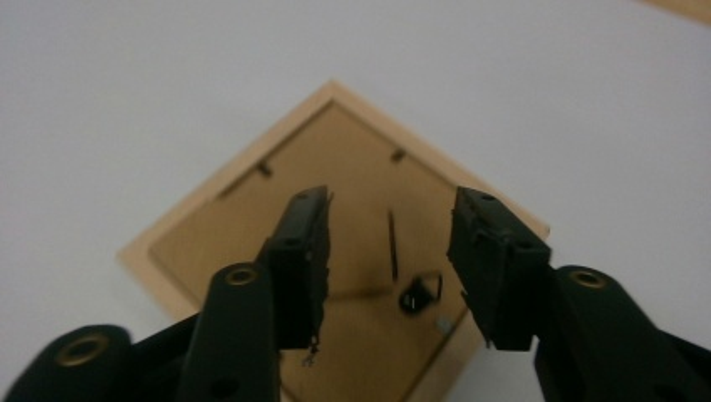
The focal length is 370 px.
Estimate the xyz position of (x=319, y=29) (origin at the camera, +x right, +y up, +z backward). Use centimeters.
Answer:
(-2.3, 11.1, -23.4)

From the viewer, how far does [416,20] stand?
0.797 ft

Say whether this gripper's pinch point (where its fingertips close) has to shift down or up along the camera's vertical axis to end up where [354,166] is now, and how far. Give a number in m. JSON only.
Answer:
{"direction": "up", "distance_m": 0.024}

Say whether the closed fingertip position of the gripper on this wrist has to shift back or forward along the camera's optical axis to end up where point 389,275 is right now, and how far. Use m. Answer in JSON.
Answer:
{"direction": "forward", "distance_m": 0.046}

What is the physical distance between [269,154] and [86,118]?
0.10 meters

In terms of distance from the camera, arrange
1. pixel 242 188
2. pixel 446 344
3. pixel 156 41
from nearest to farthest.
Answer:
pixel 446 344
pixel 242 188
pixel 156 41

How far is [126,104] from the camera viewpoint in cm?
20.0

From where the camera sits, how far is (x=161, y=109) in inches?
7.86

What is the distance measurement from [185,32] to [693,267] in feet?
1.01

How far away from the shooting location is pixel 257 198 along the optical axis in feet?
0.56

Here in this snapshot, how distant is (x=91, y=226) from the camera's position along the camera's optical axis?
0.17 metres

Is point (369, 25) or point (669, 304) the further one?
point (369, 25)

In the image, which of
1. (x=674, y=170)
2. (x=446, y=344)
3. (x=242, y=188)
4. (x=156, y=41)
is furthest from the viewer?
(x=156, y=41)

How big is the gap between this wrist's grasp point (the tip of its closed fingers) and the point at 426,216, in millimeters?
65

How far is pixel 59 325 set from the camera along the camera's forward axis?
149 millimetres

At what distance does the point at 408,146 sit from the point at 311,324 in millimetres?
132

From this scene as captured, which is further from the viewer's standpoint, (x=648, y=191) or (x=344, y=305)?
(x=648, y=191)

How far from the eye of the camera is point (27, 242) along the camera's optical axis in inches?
6.44

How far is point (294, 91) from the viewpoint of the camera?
0.21m

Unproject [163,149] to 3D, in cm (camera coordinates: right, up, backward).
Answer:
(-9.9, 2.6, -18.8)

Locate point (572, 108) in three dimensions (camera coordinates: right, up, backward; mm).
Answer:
(130, 55, -216)

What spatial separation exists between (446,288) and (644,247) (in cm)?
10.7

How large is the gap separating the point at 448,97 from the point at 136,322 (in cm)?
19.4

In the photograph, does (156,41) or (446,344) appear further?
(156,41)

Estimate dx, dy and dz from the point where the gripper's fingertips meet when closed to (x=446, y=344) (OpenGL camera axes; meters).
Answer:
(0.029, -0.052, -0.036)

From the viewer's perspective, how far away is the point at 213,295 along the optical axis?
0.07 m

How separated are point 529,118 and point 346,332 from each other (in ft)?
0.52
